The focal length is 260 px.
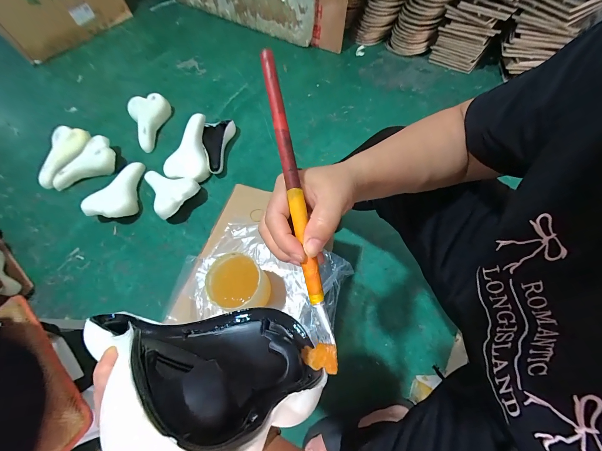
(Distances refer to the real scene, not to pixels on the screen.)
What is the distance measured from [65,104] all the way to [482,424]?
5.591 ft

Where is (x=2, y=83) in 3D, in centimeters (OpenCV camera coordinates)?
(-140.0, -66.7, 120.4)

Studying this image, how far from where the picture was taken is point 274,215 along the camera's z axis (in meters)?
0.220

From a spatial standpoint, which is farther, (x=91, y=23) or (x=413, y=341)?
(x=91, y=23)

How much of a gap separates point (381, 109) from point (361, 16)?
61.7 centimetres

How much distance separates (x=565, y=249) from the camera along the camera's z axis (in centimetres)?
19.3

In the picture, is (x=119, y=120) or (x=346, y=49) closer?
(x=119, y=120)

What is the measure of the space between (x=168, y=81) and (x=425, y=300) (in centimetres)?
139.8

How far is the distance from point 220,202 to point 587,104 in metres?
0.852

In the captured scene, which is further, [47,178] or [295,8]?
[295,8]

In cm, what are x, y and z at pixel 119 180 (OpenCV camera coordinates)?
(-62.4, -15.5, 88.6)

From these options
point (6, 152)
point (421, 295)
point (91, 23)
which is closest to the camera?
point (421, 295)

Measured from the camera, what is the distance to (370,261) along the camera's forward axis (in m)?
0.739

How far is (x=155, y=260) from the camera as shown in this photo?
0.793 meters

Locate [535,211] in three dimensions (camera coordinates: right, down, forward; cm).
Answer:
(19.4, -1.2, 21.3)

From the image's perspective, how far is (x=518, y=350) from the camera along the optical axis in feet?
0.650

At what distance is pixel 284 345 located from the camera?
0.221m

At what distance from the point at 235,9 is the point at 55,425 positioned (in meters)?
1.707

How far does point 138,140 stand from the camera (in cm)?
102.6

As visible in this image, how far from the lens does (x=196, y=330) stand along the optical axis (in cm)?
26.8

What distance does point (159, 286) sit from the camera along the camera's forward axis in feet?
2.531

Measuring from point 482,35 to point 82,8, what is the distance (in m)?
1.714

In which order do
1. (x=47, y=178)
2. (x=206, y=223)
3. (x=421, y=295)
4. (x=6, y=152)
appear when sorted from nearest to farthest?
(x=421, y=295)
(x=206, y=223)
(x=47, y=178)
(x=6, y=152)
